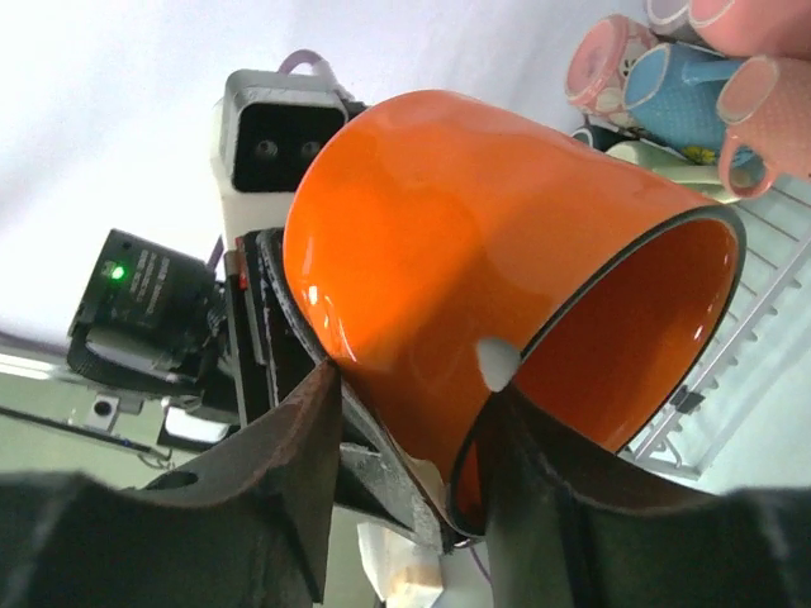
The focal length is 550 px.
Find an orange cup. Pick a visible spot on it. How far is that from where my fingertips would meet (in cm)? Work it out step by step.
Where the fingertips would meet: at (409, 366), depth: about 14.9 cm
Orange cup: at (475, 231), depth: about 11.4 cm
Ahead = object depth - fingertip depth = 11.4 - 14.9 = -3.5 cm
Right of the fingertips: about 1.4 cm
Down from the fingertips: about -3.2 cm
Total distance = sqrt(ahead^2 + right^2 + down^2) = sqrt((-3.5)^2 + 1.4^2 + (-3.2)^2) = 4.9 cm
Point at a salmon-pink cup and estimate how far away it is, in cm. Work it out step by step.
Location: (804, 113)
Edge pixels: (806, 62), (808, 181)
Span in the image = sqrt((808 - 806)^2 + (181 - 62)^2) = 119 px
Physical span: about 7.9 cm
Depth = focal length * physical span / span in the image = 550 * 7.9 / 119 = 36.5 cm
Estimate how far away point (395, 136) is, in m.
0.137
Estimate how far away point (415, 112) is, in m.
0.142
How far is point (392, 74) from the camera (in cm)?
67.8
